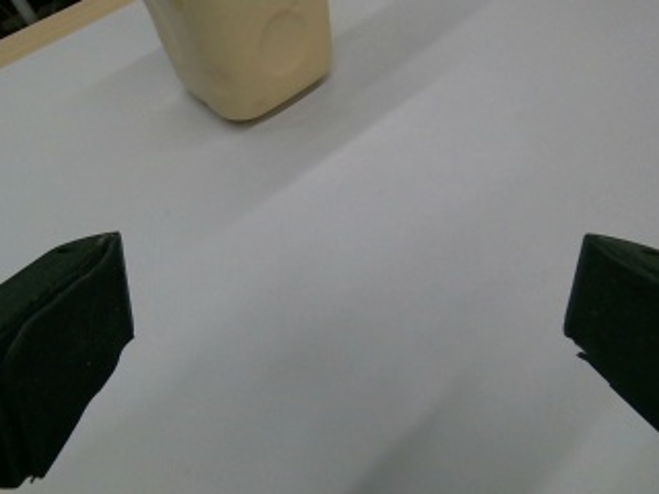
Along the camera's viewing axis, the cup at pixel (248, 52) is 22.3 cm out.
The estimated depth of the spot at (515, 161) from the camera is 22.6 cm.
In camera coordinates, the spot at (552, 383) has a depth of 16.5 cm.
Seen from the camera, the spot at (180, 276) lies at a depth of 20.7 cm.
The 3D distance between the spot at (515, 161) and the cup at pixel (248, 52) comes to 14.5 cm.
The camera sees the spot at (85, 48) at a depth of 33.5 cm.
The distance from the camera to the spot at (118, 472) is 16.1 cm.
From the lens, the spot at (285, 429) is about 16.4 cm away.
